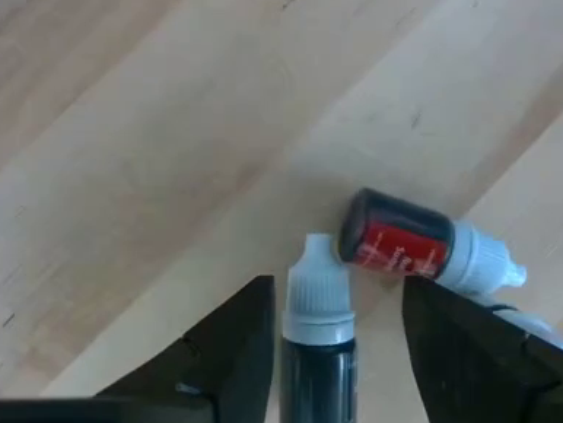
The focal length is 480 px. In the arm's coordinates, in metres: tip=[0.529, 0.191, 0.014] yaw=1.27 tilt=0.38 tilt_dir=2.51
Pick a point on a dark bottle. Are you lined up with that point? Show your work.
Dark bottle: at (318, 362)
Where the gripper would land: (346, 301)
Error right in the picture ≈ -0.007 m
Error up in the picture ≈ -0.013 m
Picture right, in the arm's axes = (cos(yaw), sin(yaw)) = (cos(1.27), sin(1.27)) = (0.296, 0.955)
Picture up, in the arm's axes = (-sin(yaw), cos(yaw)) = (-0.955, 0.296)
Move = error right * picture right + error up * picture up = -0.007 * (0.296, 0.955) + (-0.013) * (-0.955, 0.296) = (0.010, -0.011) m
Target = tip + move = (0.529, 0.191) + (0.010, -0.011) = (0.539, 0.180) m
Distance to move = sqrt(0.010^2 + (-0.011)^2) = 0.015 m
Lined up (within 0.02 m)? 0.015 < 0.02, so yes
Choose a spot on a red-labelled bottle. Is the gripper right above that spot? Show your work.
Red-labelled bottle: at (401, 238)
Where the gripper would land: (346, 301)
Error right in the picture ≈ 0.012 m
Error up in the picture ≈ 0.015 m
Picture right, in the arm's axes = (cos(yaw), sin(yaw)) = (cos(1.27), sin(1.27)) = (0.296, 0.955)
Picture up, in the arm's axes = (-sin(yaw), cos(yaw)) = (-0.955, 0.296)
Move = error right * picture right + error up * picture up = 0.012 * (0.296, 0.955) + 0.015 * (-0.955, 0.296) = (-0.011, 0.016) m
Target = tip + move = (0.529, 0.191) + (-0.011, 0.016) = (0.518, 0.207) m
Distance to move = sqrt((-0.011)^2 + 0.016^2) = 0.019 m
Lined up (within 0.02 m)? 0.019 < 0.02, so yes
